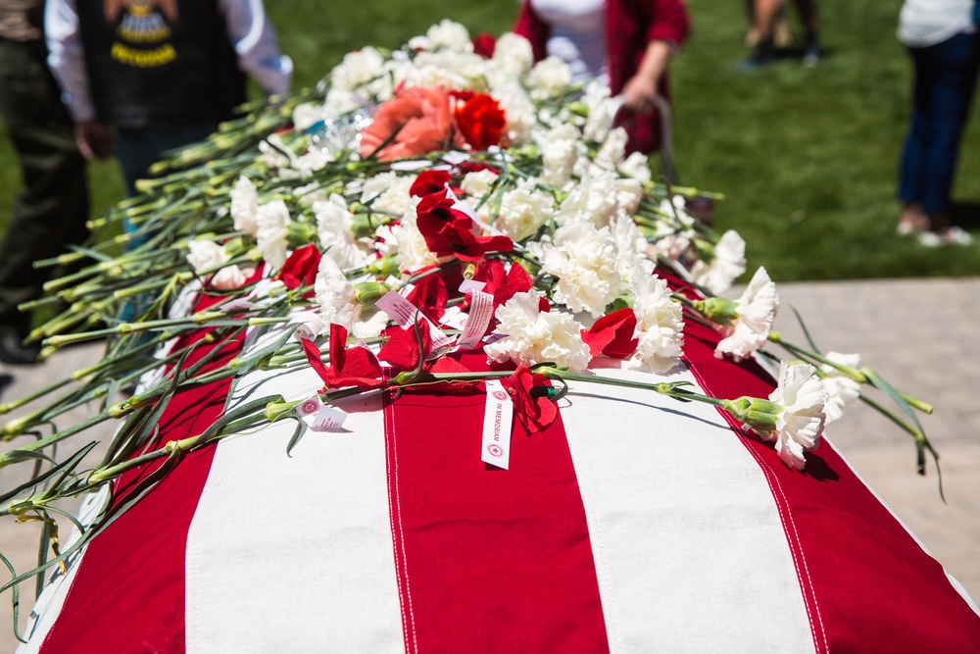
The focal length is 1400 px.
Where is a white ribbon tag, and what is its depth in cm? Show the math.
Location: (497, 426)
Edge pixels: (496, 379), (497, 467)
Apparent size = √((497 - 496)² + (467 - 379)²) = 88 px
Physical size ≈ 5.5 cm
Distance from the camera = focal length × physical size / apparent size = 1400 × 5.5 / 88 = 87.5 cm
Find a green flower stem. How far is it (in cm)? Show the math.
Location: (634, 384)
Edge pixels: (536, 369), (730, 402)
Apparent size = √((730 - 536)² + (402 - 369)²) = 197 px
Physical size ≈ 12.8 cm
Distance from the camera = focal length × physical size / apparent size = 1400 × 12.8 / 197 = 91.0 cm
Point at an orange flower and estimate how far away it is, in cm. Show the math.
Location: (412, 125)
Edge pixels: (361, 141), (452, 112)
Apparent size = √((452 - 361)² + (141 - 112)²) = 96 px
Physical size ≈ 8.5 cm
Distance from the camera = focal length × physical size / apparent size = 1400 × 8.5 / 96 = 124.0 cm
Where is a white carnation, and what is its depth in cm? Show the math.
Location: (797, 414)
Edge pixels: (792, 467), (802, 364)
Apparent size = √((802 - 792)² + (467 - 364)²) = 103 px
Physical size ≈ 6.7 cm
Distance from the camera = focal length × physical size / apparent size = 1400 × 6.7 / 103 = 91.1 cm
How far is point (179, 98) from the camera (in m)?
1.853
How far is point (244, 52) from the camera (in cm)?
185.2
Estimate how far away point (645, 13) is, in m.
1.845
